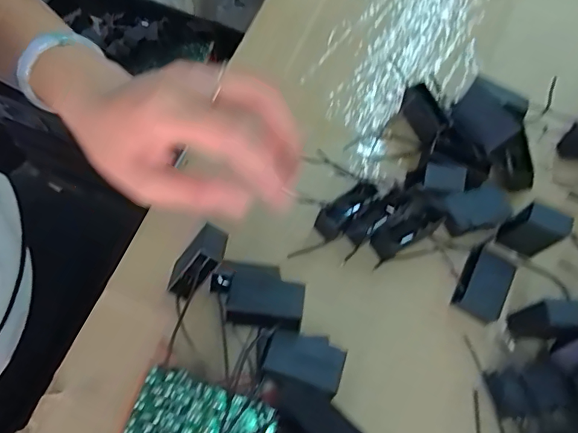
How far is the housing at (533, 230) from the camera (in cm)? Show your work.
Edges: (494, 242), (573, 220)
Physical size ≈ 5.9 cm
Size in the image = √((573 − 494)² + (242 − 220)²) = 82 px
Focal length ≈ 480 px
Distance = focal length × physical size / size in the image = 480 × 5.9 / 82 = 34.5 cm
